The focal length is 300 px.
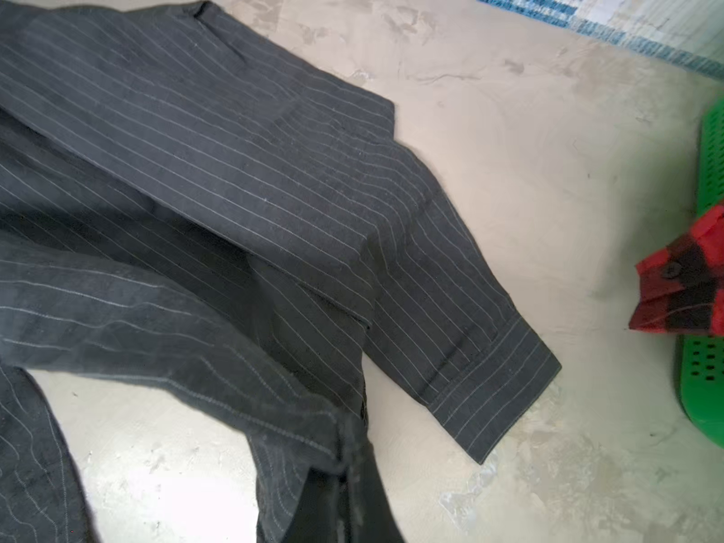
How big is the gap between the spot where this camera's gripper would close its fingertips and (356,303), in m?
0.118

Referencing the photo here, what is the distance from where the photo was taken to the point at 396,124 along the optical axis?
30.4 cm

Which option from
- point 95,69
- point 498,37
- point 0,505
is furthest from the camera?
point 498,37

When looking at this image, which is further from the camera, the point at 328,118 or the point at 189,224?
the point at 328,118

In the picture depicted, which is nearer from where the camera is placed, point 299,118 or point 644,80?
point 299,118

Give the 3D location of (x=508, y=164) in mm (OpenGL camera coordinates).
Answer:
(139, 97, -303)

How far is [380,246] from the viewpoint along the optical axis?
24.9 cm

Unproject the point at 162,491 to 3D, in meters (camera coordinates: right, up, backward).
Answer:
(-0.144, -0.148, -0.211)

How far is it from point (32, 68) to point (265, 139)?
0.726ft

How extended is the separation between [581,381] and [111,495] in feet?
1.194

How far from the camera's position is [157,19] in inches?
11.51

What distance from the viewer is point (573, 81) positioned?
33.5 centimetres

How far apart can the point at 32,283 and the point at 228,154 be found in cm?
14.9

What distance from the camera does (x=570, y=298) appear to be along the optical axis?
275 millimetres

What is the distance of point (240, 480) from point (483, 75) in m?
0.412

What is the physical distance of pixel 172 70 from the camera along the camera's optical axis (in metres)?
0.281

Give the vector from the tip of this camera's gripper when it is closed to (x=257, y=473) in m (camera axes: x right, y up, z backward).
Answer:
(-0.066, -0.084, -0.117)

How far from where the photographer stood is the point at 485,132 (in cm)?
31.0

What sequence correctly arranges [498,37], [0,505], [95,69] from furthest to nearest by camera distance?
1. [498,37]
2. [95,69]
3. [0,505]

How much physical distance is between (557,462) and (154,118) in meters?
0.411

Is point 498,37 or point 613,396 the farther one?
point 498,37

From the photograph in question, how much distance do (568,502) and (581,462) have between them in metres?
0.029

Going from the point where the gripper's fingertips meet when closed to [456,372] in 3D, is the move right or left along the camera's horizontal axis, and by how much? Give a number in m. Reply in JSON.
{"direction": "right", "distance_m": 0.081}

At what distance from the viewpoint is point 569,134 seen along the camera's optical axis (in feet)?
1.041

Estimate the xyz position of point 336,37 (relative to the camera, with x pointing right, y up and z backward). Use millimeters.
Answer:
(-28, 237, -326)

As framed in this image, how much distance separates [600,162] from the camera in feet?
1.023

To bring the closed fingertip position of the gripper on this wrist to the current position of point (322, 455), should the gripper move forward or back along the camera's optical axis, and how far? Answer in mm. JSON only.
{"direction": "back", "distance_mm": 18}
